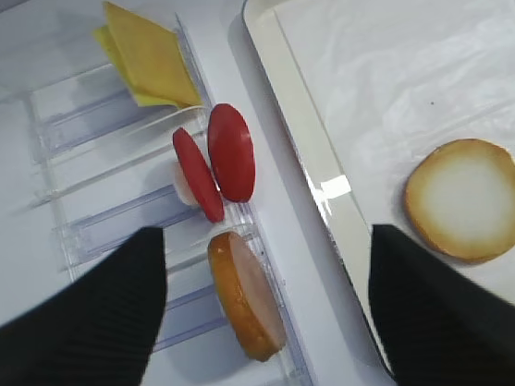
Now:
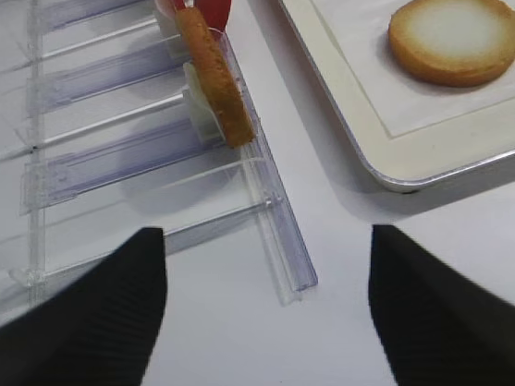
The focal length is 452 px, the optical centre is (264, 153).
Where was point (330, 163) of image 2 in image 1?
[350, 336]
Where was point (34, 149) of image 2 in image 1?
hidden
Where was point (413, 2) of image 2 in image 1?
[429, 159]
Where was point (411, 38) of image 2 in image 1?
[426, 210]
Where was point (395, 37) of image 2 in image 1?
[410, 208]
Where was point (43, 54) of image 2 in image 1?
[59, 187]
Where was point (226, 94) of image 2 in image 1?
[265, 353]
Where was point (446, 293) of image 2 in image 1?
on the gripper
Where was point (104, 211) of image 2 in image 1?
[156, 378]
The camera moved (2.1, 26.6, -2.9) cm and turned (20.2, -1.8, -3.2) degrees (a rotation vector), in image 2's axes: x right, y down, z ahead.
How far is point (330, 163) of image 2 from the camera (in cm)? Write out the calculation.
Same point in image 1: (350, 336)
Lens distortion: small
Without the rotation = (350, 336) rotated by (-20.2, 1.8, 3.2) degrees = (371, 573)
Parallax in y = 573 − 163 = 410 px
Pixels from centre = 573 − 153 = 420 px
Depth = (focal length × move down − pixels from centre × move ahead) ÷ parallax = (452 × 26.6 − 420 × (-2.9)) ÷ 410 = (12023.2 − (-1218)) ÷ 410 = 13241.2 ÷ 410 = 32.3 cm
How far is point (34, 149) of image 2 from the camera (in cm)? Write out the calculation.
Same point in image 1: hidden, so can't triangulate
Depth by eye ≈ 37.2 cm
